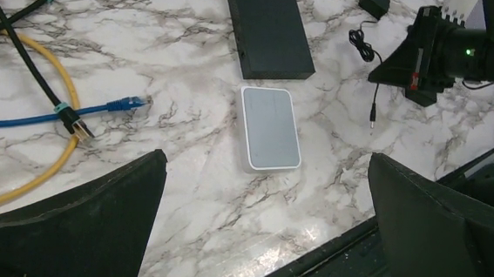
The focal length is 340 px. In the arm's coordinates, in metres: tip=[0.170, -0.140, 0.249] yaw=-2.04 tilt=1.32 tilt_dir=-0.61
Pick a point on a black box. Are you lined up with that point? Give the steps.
Black box: pixel (272, 43)
Where the gripper would land if lowered vertically: (166, 220)
Offset right in the picture ≈ 0.102 m
Offset up in the picture ≈ 0.229 m
Picture right, in the arm's axes = (cos(yaw), sin(yaw)) = (cos(-2.04), sin(-2.04)) = (-0.452, -0.892)
Picture up, in the arm's axes = (-sin(yaw), cos(yaw)) = (0.892, -0.452)
Move = offset right × picture right + offset up × picture up = 0.102 × (-0.452, -0.892) + 0.229 × (0.892, -0.452) = (0.158, -0.194) m
New position = tip + move = (0.170, -0.140) + (0.158, -0.194) = (0.328, -0.334) m
Length of the move = √(0.158² + (-0.194)²) = 0.250 m
Lined up (within 0.02 m)? 0.250 ≥ 0.02, so no
